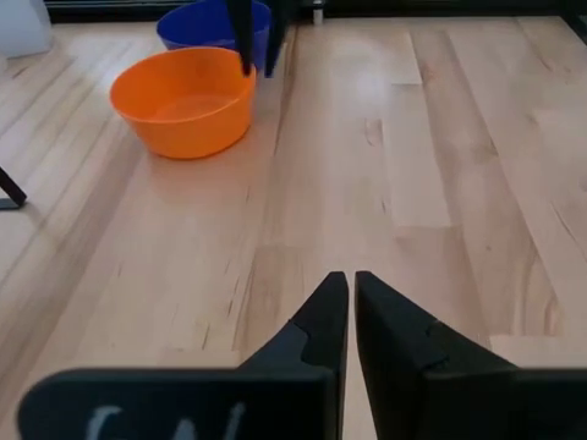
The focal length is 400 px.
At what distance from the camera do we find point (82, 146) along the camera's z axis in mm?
363

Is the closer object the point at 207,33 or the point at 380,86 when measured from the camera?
the point at 380,86

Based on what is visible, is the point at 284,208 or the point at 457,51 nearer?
the point at 284,208

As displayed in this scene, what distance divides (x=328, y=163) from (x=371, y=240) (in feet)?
0.281

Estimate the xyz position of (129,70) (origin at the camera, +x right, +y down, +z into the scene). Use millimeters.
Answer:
(-140, -128, 347)

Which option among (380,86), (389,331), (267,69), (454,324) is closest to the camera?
(389,331)

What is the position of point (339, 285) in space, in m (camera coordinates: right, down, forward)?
(0.011, 0.016, 0.094)

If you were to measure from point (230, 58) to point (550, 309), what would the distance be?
318mm

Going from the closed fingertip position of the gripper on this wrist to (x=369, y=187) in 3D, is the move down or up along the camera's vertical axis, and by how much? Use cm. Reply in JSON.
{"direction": "up", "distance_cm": 4.5}

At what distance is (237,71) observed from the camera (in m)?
0.361

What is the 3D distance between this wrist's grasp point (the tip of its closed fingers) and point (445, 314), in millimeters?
144

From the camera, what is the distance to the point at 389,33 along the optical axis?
477 mm

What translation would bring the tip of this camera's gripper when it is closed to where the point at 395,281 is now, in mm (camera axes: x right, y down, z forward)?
(48, 18, 137)

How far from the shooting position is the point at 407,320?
0.073 meters

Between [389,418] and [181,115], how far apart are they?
352 millimetres

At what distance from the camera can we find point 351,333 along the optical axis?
224mm

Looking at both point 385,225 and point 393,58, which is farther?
point 393,58

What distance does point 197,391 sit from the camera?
0.035 meters

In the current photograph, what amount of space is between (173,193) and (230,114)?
76mm

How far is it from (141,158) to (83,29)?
0.307 m

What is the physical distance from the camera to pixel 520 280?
0.238m

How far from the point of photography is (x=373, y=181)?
0.306 m

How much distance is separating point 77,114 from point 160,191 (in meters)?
0.158

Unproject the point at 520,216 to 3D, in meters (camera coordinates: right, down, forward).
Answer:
(0.161, -0.002, 0.272)

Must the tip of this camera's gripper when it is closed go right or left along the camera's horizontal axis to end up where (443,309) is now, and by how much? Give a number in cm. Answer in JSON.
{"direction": "right", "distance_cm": 7.3}

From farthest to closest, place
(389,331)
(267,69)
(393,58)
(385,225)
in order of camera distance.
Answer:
(393,58) → (267,69) → (385,225) → (389,331)

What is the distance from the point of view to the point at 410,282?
244 millimetres
